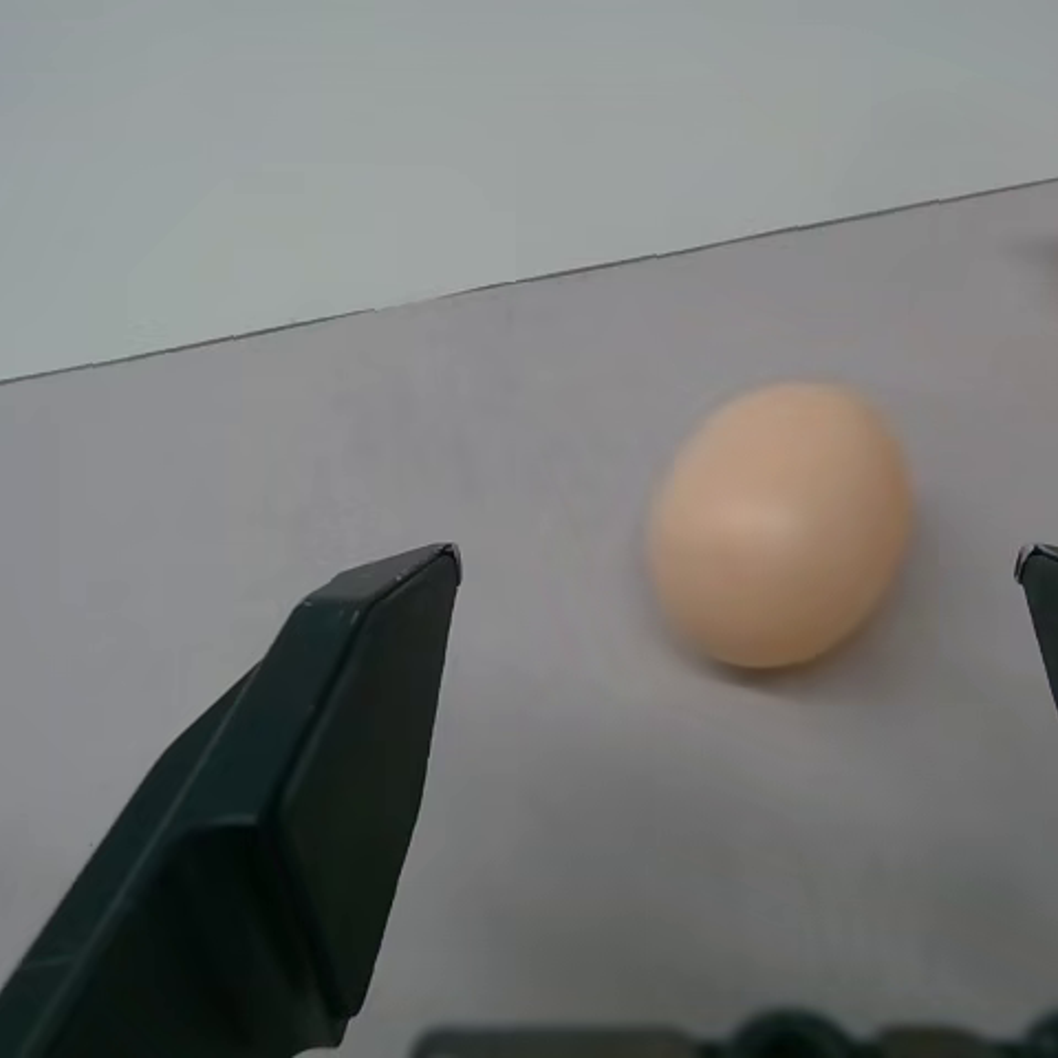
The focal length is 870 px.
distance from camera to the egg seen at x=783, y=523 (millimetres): 129
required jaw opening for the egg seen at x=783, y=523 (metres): 0.04
